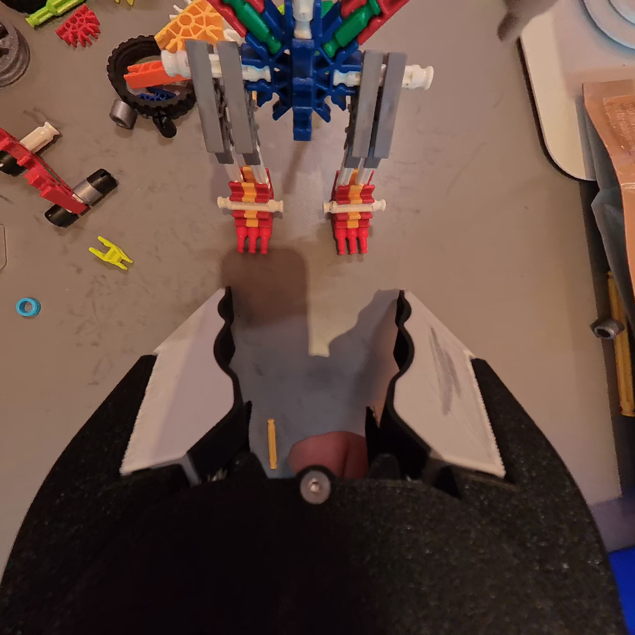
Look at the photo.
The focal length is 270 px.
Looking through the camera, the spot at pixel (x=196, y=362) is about 0.085 meters away.
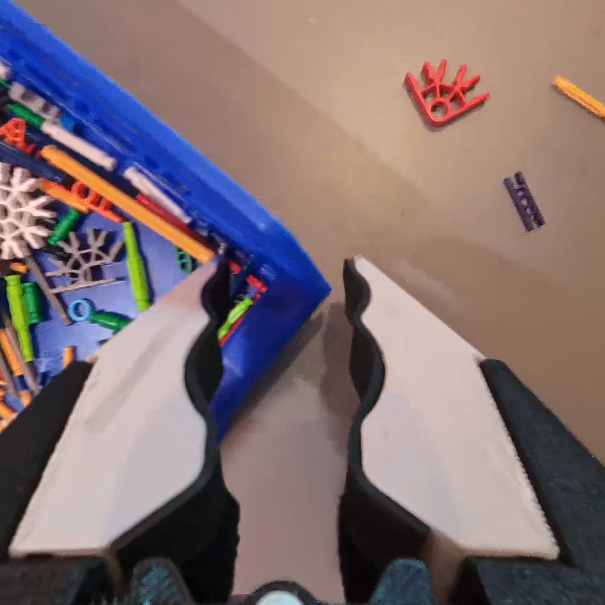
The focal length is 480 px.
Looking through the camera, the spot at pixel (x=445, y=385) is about 0.088 meters away.
